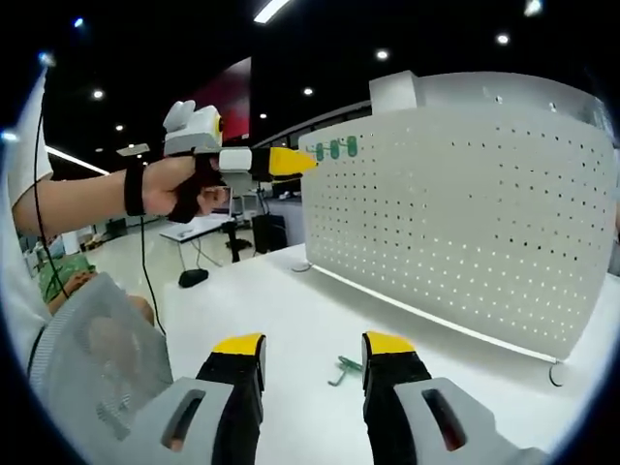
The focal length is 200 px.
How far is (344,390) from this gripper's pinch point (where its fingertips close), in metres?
0.163

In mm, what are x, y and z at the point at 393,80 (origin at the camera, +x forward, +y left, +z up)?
(2007, -1099, 2167)

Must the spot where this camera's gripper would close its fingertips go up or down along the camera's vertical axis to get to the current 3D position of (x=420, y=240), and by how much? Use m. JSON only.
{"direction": "up", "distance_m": 0.053}

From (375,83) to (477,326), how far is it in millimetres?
3186

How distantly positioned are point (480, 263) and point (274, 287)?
0.440m

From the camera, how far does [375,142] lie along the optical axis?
0.336 meters

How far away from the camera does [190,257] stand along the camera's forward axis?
2935mm

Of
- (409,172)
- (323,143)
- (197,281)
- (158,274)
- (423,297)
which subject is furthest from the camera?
(158,274)

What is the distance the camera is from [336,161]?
42.5 centimetres

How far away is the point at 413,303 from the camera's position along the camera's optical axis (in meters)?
0.349

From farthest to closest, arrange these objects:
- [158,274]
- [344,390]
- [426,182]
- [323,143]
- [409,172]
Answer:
[158,274] > [323,143] > [409,172] > [426,182] > [344,390]

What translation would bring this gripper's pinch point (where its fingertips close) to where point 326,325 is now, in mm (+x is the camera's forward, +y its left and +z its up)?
(217, -13, -100)

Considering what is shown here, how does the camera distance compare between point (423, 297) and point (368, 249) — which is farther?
point (368, 249)

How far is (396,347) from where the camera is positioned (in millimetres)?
80

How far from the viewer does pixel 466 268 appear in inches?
9.98

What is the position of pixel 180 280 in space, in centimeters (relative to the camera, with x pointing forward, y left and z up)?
(47.8, 37.1, -11.5)

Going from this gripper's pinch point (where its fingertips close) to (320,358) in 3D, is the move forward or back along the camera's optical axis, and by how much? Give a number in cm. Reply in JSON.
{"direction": "forward", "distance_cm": 14.1}

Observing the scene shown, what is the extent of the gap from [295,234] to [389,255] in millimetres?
2345

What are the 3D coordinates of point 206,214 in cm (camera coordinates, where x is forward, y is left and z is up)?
(23.2, 13.4, 3.1)

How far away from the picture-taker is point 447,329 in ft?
0.919

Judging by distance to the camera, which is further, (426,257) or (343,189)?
(343,189)

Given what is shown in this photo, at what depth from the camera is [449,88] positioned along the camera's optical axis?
65.23 inches

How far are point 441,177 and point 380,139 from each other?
13.3 centimetres

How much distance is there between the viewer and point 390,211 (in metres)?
0.351

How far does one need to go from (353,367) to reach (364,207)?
0.958 ft

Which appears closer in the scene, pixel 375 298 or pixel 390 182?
pixel 390 182

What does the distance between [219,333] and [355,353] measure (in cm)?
24.0
